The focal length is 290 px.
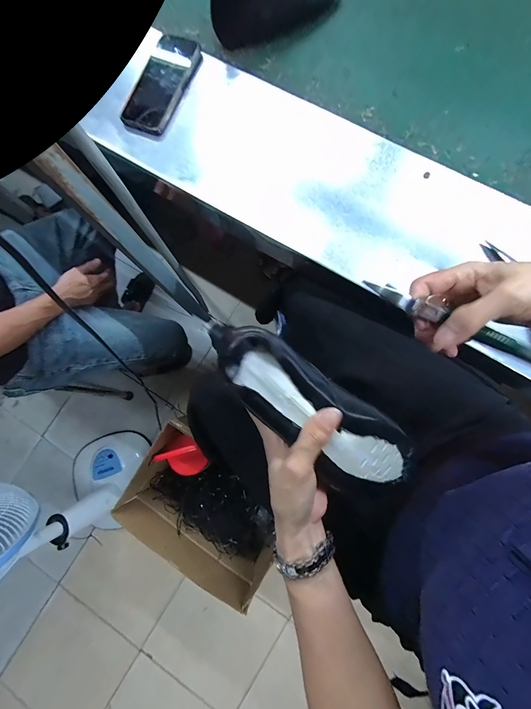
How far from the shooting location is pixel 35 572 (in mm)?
1196

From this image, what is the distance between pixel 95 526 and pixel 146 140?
132.5 centimetres

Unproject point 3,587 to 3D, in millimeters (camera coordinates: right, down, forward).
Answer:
(-1027, 911, 1152)

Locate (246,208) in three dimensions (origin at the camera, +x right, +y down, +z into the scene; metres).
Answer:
(-0.030, -0.230, 0.465)

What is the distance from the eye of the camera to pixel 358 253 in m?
0.442

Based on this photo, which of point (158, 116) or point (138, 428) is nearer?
point (158, 116)

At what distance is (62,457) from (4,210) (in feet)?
3.150

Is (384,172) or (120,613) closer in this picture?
(384,172)

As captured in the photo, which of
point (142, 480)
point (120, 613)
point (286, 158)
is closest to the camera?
point (286, 158)

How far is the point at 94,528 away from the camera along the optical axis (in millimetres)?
1168

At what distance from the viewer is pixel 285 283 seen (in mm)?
509

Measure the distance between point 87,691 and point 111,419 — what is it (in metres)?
1.041

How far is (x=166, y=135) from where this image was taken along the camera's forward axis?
493 millimetres

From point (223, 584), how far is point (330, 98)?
44.60 inches

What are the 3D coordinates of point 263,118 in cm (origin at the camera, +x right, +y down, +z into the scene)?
(-0.4, -39.0, 48.5)

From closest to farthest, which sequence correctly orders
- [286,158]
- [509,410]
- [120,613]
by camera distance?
[509,410] < [286,158] < [120,613]

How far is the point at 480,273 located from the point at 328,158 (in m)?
0.332

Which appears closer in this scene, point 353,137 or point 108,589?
point 353,137

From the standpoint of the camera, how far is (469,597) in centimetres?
18.1

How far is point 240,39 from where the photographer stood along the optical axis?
0.533 m

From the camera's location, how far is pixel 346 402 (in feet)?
0.957

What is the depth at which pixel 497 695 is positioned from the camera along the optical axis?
0.485 ft

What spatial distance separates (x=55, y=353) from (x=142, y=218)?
430 millimetres
